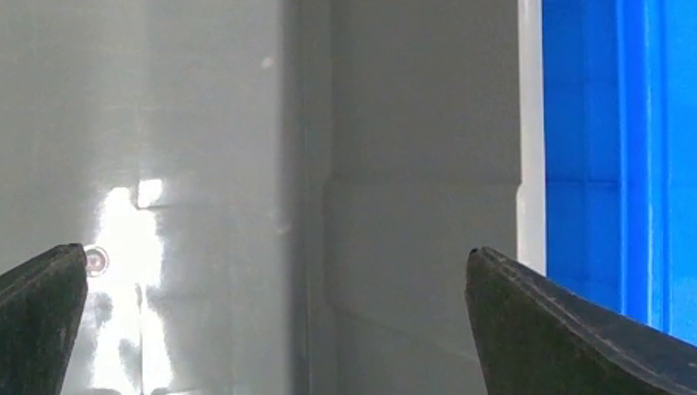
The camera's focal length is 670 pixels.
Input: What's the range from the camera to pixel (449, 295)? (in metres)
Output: The depth is 0.279 metres.
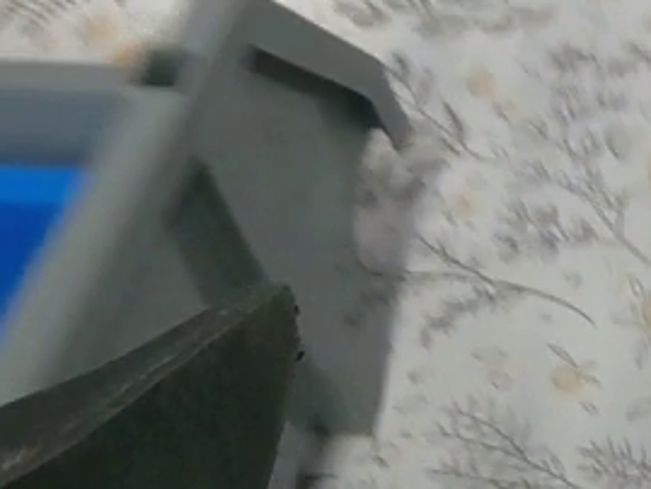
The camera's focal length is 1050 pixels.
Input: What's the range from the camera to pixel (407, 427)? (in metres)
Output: The depth is 0.363 metres.
